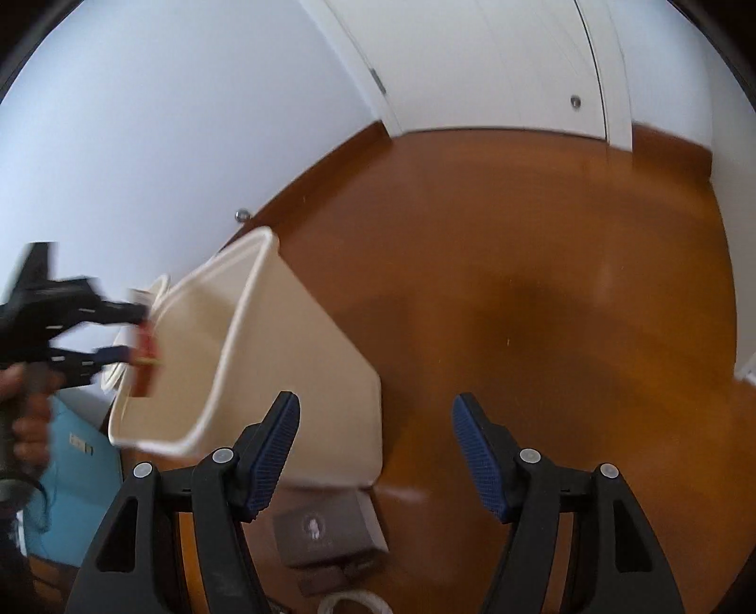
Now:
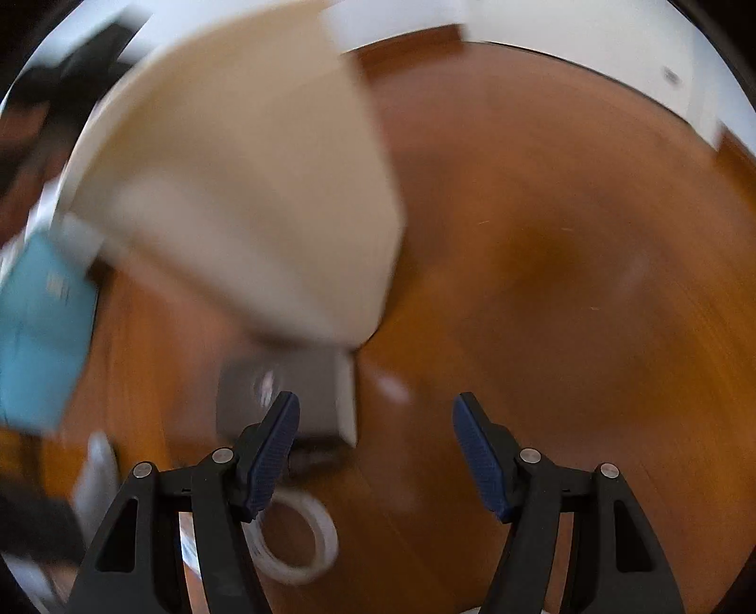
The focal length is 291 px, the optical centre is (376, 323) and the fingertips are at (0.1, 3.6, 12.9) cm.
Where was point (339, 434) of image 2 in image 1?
[374, 547]
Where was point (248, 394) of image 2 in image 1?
[300, 533]
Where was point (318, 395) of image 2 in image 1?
[351, 522]
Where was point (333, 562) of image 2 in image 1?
out of view
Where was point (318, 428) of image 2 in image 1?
[358, 546]
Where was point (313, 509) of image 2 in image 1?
[370, 598]
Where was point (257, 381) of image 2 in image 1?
[305, 524]
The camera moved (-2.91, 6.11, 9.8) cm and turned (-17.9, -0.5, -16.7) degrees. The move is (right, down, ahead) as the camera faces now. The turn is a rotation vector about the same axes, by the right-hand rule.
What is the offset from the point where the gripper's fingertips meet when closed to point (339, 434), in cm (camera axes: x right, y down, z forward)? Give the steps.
In image 1: (374, 547)
Lens distortion: too large to triangulate
Depth ≈ 20.5 cm
Right of the camera ≈ -2.8 cm
Down from the camera ≈ 8.3 cm
From the fingertips = (right, down, depth) − fingertips = (-2.8, 8.3, 20.5) − (0.1, 3.6, 12.9) = (-2.9, 4.7, 7.6) cm
If I closed now, would that point be between the fingertips? no
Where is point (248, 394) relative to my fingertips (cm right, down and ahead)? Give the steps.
In image 1: (300, 533)
Lens distortion: too large to triangulate
Depth ≈ 24.5 cm
Right of the camera ≈ -11.9 cm
Down from the camera ≈ 6.6 cm
From the fingertips = (right, down, depth) − fingertips = (-11.9, 6.6, 24.5) − (0.1, 3.6, 12.9) = (-12.0, 3.0, 11.6) cm
If I closed now, would that point be between the fingertips? no
